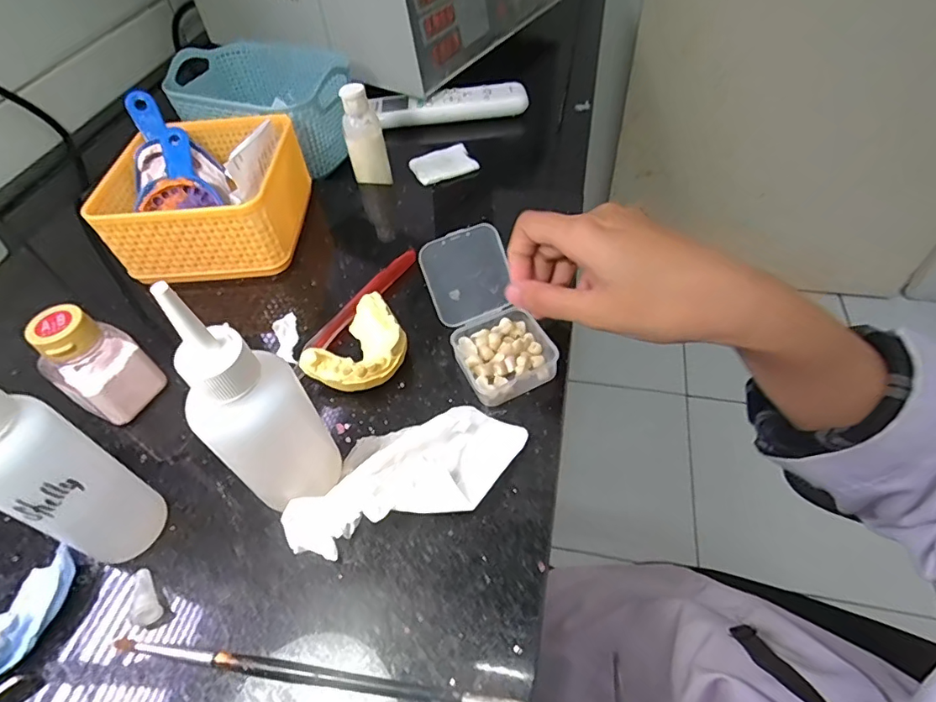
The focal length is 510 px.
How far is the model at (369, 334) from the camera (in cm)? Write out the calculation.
Endpoints: (306, 375), (386, 302)
True size ~ 6.9 cm
Size in the image = sqrt((386 - 306)**2 + (375 - 302)**2) = 108 px
Depth = focal length * true size / size in the image = 510 * 6.9 / 108 = 32.6 cm
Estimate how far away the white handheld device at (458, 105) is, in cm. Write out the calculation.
Endpoints: (377, 115), (528, 97)
True size ~ 16.8 cm
Size in the image = sqrt((528 - 377)**2 + (115 - 97)**2) = 152 px
Depth = focal length * true size / size in the image = 510 * 16.8 / 152 = 56.4 cm
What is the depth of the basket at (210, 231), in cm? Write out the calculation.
Endpoints: (82, 205), (309, 205)
True size ~ 18.4 cm
Size in the image = 309 - 82 = 227 px
Depth = focal length * true size / size in the image = 510 * 18.4 / 227 = 41.3 cm
